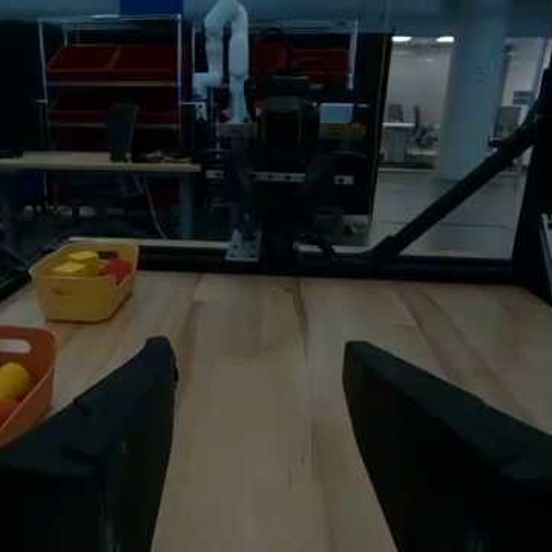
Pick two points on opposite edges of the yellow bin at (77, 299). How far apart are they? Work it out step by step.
Real size: about 12.3 cm
Edge pixels: (32, 282), (134, 282)
Size in pixels = 134 - 32 = 102 px
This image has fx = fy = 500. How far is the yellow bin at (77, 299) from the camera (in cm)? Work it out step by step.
Distance from the camera = focal length * real size / size in pixels = 500 * 12.3 / 102 = 60.3 cm
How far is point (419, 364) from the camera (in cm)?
50.2
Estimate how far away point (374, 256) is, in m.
0.76
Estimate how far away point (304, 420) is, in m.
0.41
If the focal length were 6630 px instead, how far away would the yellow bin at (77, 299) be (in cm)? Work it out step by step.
Distance from the camera = focal length * real size / size in pixels = 6630 * 12.3 / 102 = 799.5 cm
